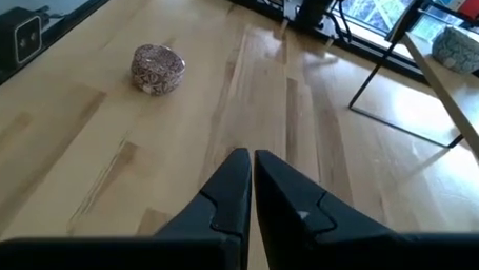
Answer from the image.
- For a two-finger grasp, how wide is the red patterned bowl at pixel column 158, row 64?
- 2.4 in.
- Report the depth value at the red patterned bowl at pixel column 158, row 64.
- 16.1 in.
